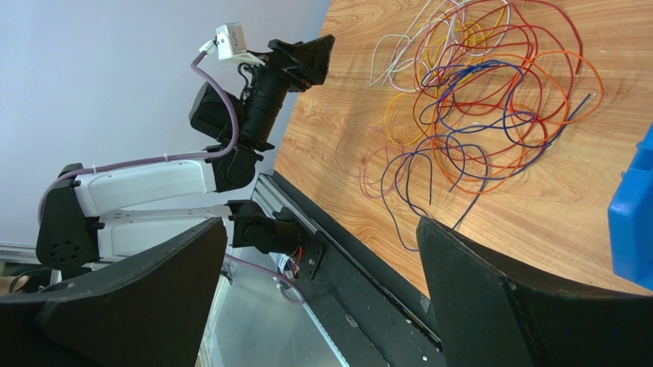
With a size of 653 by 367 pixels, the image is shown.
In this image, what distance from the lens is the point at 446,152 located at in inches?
16.31

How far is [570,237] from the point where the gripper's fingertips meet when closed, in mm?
258

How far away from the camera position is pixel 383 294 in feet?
1.478

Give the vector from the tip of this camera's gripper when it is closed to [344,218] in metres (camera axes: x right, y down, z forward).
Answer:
(0.038, 0.044, 0.411)

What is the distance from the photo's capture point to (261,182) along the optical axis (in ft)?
2.953

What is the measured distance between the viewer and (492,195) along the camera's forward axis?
35.2 cm

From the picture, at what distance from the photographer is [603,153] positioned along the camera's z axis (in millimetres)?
278

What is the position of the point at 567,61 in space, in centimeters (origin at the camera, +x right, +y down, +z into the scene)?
(23.2, -11.5, 30.8)

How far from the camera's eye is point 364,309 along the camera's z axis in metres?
0.469

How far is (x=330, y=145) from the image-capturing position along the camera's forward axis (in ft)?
2.118

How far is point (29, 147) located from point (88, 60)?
228 millimetres

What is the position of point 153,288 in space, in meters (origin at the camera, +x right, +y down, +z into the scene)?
(-0.044, 0.028, 0.085)

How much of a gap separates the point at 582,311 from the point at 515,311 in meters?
0.020

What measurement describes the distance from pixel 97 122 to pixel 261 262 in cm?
48.9

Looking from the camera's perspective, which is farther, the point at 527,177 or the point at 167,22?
the point at 167,22

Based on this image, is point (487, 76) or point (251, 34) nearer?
point (487, 76)

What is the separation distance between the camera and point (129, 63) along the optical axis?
2.360 feet

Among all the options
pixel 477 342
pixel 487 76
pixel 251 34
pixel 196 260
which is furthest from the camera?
pixel 251 34

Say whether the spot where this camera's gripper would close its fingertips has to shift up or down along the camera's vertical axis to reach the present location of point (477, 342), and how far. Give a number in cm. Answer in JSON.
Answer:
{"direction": "down", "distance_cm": 2.7}

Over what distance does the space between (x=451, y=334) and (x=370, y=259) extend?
0.391 m

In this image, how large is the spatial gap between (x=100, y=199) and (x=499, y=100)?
52.2 cm

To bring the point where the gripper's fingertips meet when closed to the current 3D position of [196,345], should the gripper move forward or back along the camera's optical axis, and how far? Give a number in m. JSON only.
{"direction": "back", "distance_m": 0.037}

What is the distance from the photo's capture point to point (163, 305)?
9.0cm

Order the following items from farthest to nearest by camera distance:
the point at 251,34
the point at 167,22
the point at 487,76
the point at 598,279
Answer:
the point at 251,34, the point at 167,22, the point at 487,76, the point at 598,279

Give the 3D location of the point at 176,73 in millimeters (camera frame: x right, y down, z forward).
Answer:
(-338, -253, 758)

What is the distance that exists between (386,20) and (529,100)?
331 mm

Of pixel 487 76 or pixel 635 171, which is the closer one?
pixel 635 171
